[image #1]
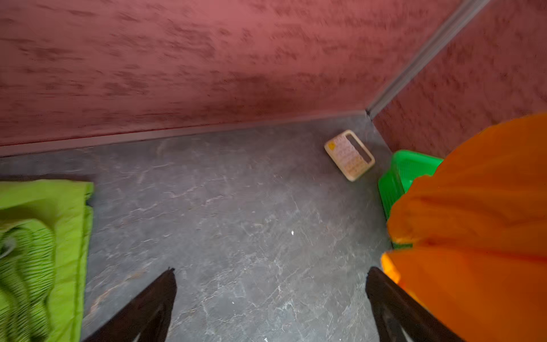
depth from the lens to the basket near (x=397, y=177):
479 millimeters.
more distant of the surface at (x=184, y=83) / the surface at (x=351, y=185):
The surface at (x=351, y=185).
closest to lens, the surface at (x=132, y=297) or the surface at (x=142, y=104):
The surface at (x=132, y=297).
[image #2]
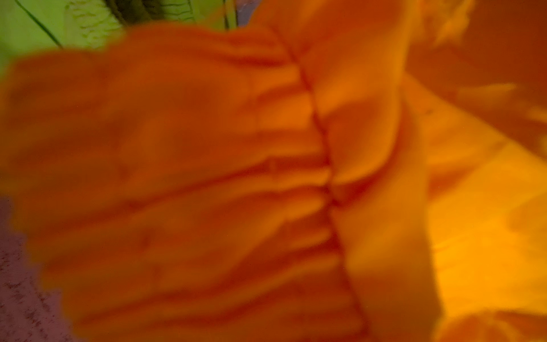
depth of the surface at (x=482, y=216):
65 millimeters.
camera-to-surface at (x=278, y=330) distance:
61 millimeters.
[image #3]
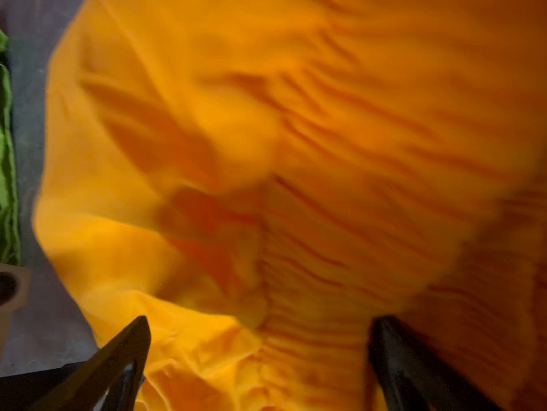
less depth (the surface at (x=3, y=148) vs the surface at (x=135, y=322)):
The surface at (x=135, y=322).
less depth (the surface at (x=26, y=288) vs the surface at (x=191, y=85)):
The surface at (x=191, y=85).
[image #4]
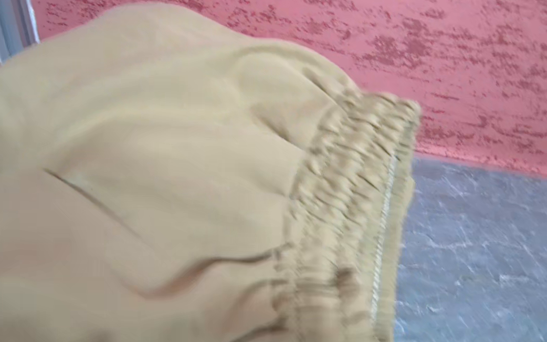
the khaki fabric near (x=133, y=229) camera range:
170 millimeters.
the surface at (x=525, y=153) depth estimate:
513 millimeters.
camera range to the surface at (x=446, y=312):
308 millimeters.
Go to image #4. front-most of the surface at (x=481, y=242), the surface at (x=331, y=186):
The surface at (x=331, y=186).
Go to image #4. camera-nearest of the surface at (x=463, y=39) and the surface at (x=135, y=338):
The surface at (x=135, y=338).
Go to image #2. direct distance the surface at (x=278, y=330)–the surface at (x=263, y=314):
8 millimeters.
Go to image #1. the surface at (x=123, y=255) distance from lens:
329 millimeters.
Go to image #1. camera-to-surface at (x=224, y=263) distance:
366 millimeters.
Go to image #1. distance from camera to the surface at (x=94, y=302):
296 millimeters.
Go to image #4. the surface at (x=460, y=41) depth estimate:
414 millimeters.
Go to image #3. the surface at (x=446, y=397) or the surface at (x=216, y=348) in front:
The surface at (x=446, y=397).
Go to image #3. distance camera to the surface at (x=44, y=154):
223 millimeters.
